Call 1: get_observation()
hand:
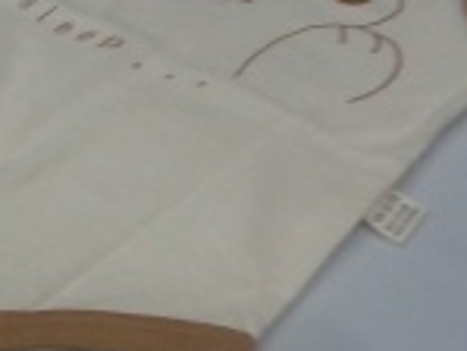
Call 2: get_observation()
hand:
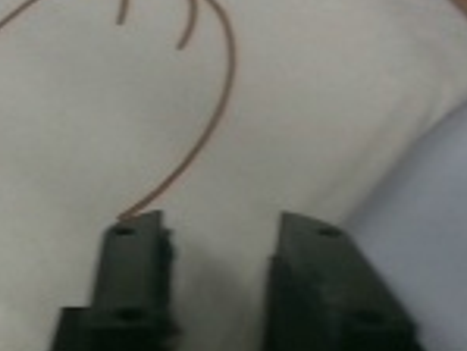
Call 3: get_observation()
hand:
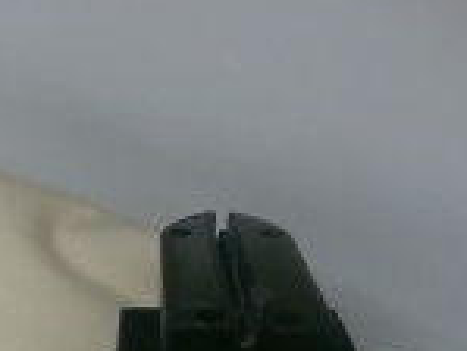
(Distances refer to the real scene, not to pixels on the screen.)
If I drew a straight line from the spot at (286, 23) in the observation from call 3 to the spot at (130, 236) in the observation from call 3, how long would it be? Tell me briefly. ~7.7 cm
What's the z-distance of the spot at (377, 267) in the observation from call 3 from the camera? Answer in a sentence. I'd estimate 15.7 cm.
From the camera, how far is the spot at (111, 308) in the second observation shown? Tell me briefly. Maybe 7.3 cm.
